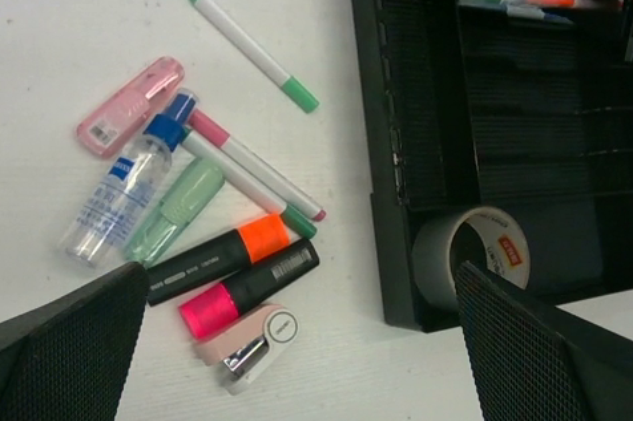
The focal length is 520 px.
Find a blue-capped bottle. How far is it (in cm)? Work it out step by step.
Position in the image: (109, 215)
Edge pixels: (81, 262), (185, 90)
Span in the image = √((185 - 81)² + (262 - 90)²) = 201 px
Real span ≈ 12.9 cm
Depth = focal length · real span / span in the image = 520 · 12.9 / 201 = 33.4 cm
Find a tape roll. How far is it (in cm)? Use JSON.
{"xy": [438, 258], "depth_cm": 39.1}
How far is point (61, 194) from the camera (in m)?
0.327
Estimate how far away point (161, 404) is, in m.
0.338
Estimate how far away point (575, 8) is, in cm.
47.4
